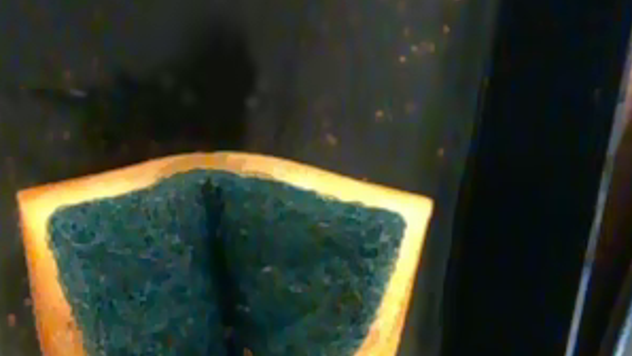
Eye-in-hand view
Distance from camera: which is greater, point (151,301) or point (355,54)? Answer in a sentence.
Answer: The farther one is point (355,54).
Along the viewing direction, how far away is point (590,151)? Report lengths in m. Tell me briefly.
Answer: Approximately 0.132m.
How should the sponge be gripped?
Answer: Gently, by its opposite sides
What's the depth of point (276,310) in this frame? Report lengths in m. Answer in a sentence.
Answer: Point (276,310) sits about 0.087m away.
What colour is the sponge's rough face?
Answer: Dark green
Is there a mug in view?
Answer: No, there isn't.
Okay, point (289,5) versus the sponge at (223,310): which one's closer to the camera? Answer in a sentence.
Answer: It's the sponge at (223,310).
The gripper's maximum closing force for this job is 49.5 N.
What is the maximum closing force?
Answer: The maximum closing force is 49.5 N.
